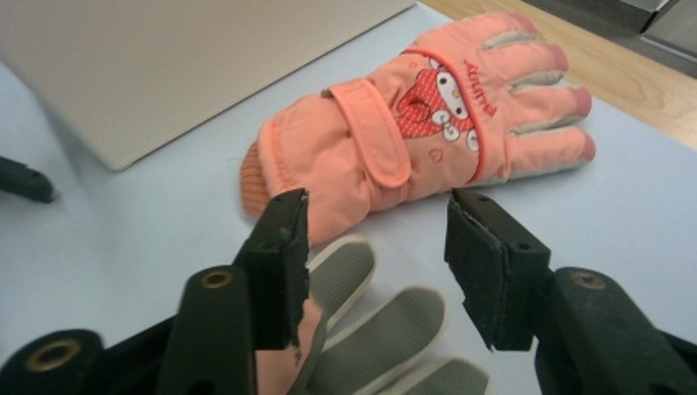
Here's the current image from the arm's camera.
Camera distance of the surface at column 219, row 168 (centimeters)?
I'd estimate 22.8 cm.
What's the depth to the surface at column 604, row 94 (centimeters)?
Somewhere near 26.5 cm.
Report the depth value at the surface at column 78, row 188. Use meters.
The depth is 0.226 m.
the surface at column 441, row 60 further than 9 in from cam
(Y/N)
N
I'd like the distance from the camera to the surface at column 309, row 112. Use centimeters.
It's roughly 18.8 cm from the lens.
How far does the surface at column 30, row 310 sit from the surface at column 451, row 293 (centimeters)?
approx 22.0 cm
